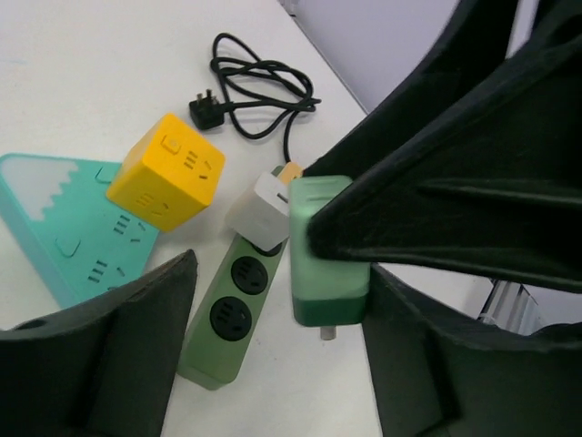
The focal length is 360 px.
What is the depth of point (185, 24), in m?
0.506
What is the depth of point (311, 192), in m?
0.124
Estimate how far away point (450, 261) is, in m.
0.102
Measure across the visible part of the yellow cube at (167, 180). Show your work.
True span: about 8.1 cm
Endpoints: (142, 218), (199, 134)
Span in the image = sqrt((199 - 142)^2 + (218 - 134)^2) = 102 px
